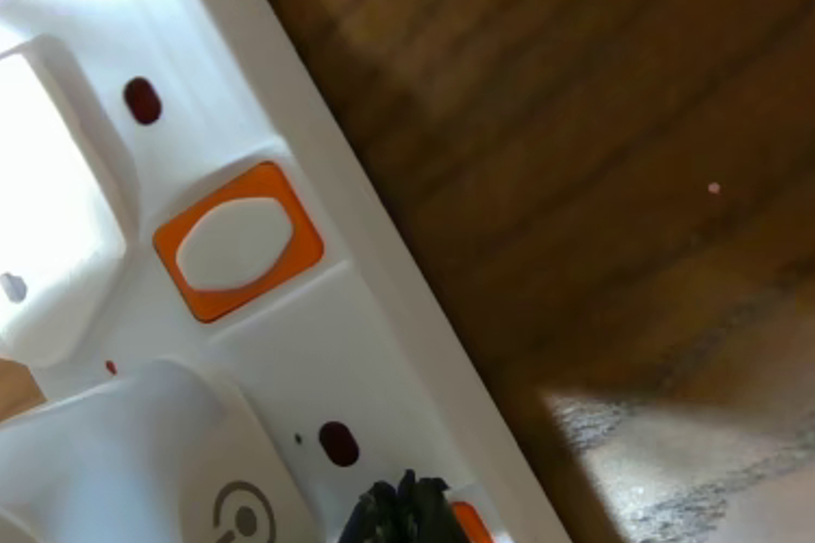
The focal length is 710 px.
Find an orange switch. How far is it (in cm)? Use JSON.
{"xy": [240, 244], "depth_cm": 9.7}
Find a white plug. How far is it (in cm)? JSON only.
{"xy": [9, 222], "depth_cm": 10.7}
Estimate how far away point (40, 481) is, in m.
0.08
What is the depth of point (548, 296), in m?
0.10
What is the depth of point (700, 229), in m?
0.09
